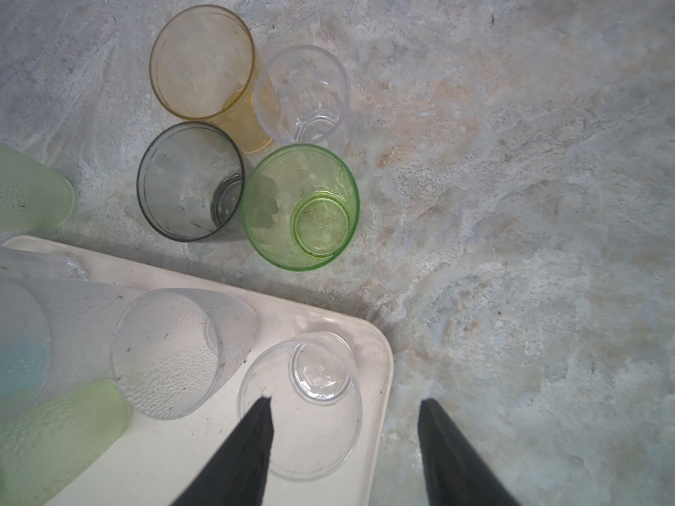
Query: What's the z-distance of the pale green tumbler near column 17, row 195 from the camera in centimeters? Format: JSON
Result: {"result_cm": 22.6}
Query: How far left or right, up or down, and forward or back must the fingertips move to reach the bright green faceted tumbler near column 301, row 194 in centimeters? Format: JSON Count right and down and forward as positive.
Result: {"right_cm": -3.6, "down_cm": -2.0, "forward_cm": 17.6}
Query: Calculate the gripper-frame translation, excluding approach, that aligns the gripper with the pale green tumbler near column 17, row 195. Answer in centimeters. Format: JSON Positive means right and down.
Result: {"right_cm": -25.9, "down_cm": -2.4}
